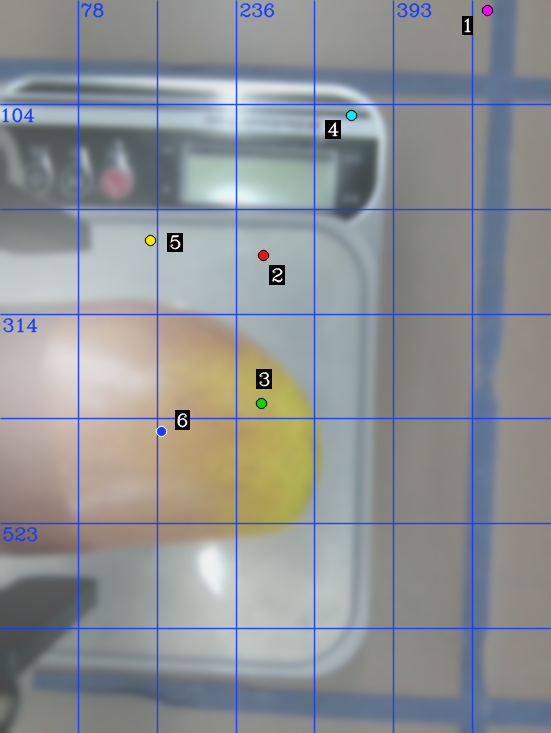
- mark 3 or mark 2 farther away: Mark 2.
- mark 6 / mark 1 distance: 212 mm.
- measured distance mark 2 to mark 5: 38 mm.
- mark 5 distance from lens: 174 mm.
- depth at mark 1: 211 mm.
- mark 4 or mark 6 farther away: Mark 4.
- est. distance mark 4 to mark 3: 119 mm.
